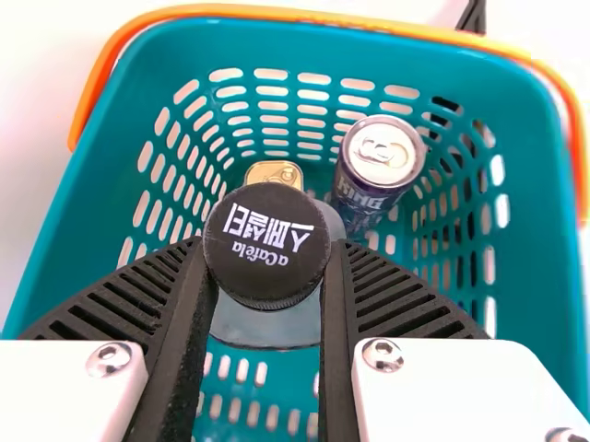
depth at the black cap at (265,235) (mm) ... 110
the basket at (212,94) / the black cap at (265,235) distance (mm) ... 213
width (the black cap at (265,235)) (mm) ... 38
